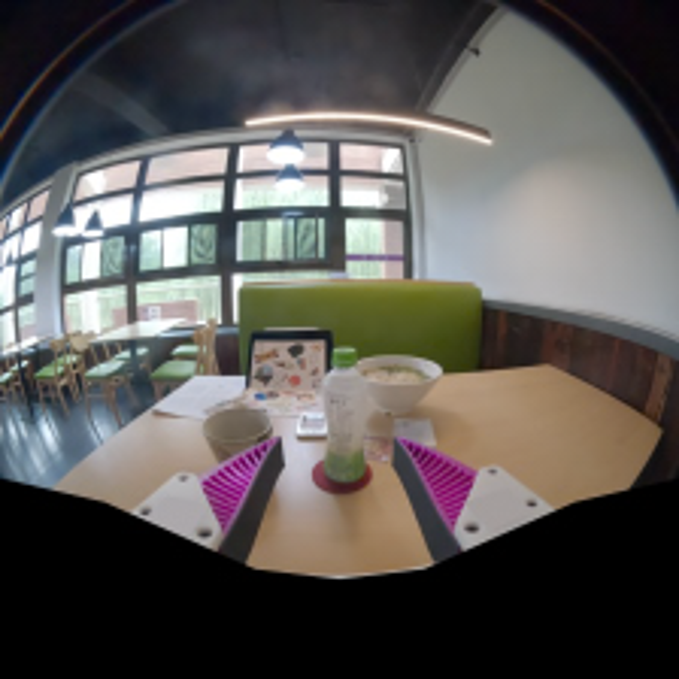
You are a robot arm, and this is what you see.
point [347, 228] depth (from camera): 120.0 inches
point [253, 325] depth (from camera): 51.4 inches
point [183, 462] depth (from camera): 13.9 inches
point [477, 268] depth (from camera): 70.5 inches
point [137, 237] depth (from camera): 97.3 inches
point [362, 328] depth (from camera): 52.2 inches
